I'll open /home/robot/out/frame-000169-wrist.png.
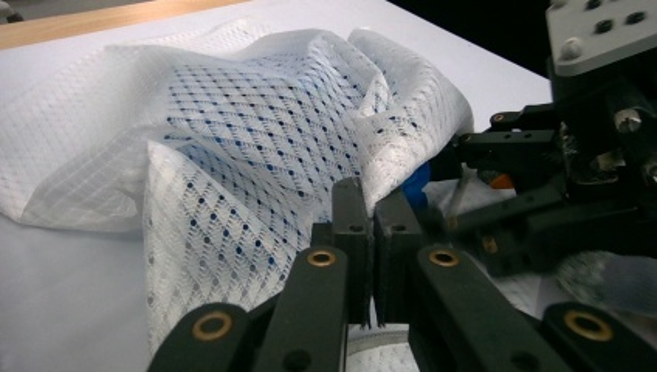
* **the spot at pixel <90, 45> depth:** 298mm
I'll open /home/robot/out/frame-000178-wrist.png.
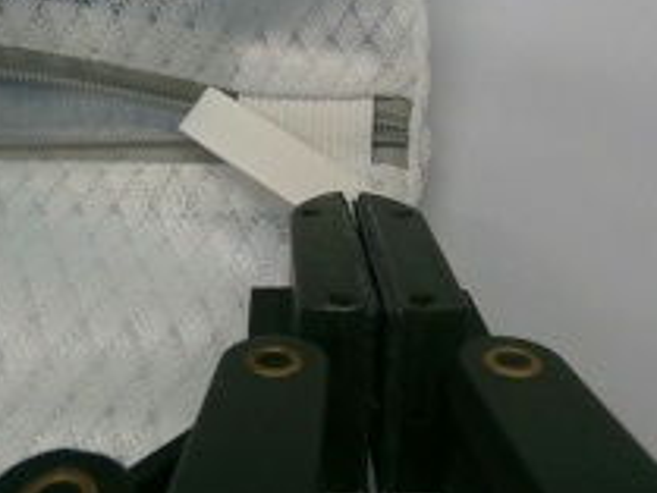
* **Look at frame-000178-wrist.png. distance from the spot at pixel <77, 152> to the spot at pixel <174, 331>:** 43mm
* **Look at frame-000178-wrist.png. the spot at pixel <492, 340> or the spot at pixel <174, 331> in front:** The spot at pixel <492, 340>
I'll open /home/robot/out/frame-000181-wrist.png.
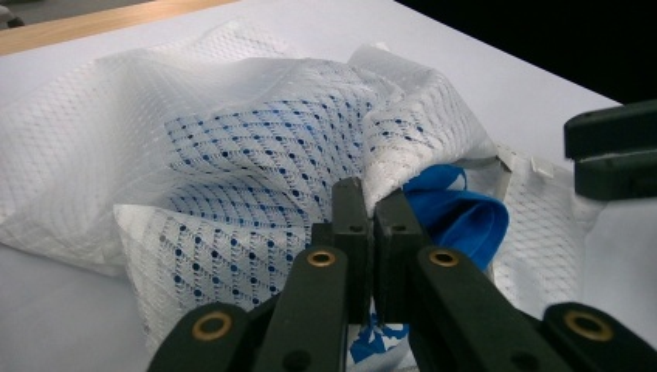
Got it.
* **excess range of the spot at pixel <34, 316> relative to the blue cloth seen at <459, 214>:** 23mm
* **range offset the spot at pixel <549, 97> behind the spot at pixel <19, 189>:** 124mm
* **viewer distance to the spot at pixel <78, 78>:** 260mm
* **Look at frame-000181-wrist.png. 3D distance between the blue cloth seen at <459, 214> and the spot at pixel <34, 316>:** 195mm
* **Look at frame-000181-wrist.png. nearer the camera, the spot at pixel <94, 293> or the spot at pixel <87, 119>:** The spot at pixel <94, 293>
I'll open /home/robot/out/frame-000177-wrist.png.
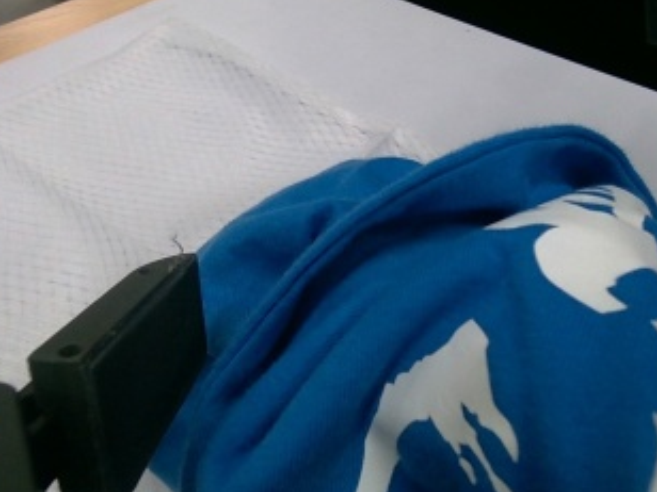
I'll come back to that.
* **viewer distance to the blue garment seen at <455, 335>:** 71mm
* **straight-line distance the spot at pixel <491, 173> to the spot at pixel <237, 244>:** 67mm
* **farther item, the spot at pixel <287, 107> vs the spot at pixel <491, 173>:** The spot at pixel <287, 107>
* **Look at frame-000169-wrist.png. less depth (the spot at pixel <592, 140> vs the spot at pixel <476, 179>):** The spot at pixel <592, 140>
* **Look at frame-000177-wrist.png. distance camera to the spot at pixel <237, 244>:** 123mm
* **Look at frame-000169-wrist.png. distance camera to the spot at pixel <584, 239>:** 116mm
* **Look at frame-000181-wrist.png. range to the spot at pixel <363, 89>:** 139mm
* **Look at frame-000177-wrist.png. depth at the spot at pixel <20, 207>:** 237mm
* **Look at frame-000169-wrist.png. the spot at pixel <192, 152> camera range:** 128mm
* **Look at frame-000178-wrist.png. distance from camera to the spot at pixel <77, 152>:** 130mm
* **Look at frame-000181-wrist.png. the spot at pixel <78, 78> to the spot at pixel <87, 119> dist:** 49mm
